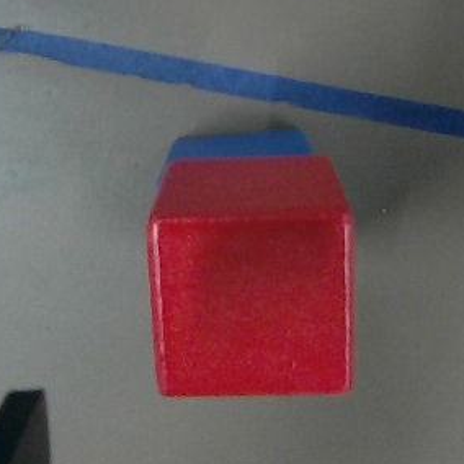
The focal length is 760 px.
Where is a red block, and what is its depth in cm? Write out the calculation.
Location: (249, 232)
Endpoints: (151, 275), (352, 275)
Size in the image = 352 - 151 = 201 px
True size: about 4.8 cm
Depth = focal length * true size / size in the image = 760 * 4.8 / 201 = 18.1 cm
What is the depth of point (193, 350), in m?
0.187
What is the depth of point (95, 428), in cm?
30.7
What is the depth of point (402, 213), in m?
0.279
